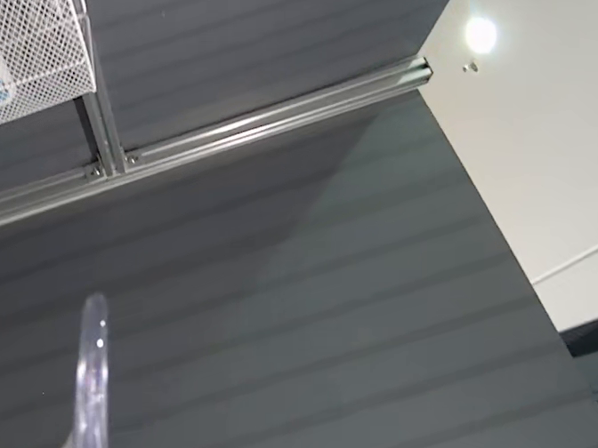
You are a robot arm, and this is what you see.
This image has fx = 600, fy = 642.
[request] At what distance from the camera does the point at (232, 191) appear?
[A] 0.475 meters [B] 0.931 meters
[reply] B
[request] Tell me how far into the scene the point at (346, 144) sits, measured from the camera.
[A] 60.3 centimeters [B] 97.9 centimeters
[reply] B
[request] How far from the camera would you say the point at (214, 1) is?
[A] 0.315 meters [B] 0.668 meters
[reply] B
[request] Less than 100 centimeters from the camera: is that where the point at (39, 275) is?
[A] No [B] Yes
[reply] B
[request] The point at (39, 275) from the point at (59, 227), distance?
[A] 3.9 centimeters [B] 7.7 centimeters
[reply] B
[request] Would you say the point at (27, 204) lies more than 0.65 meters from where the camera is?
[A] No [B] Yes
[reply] B
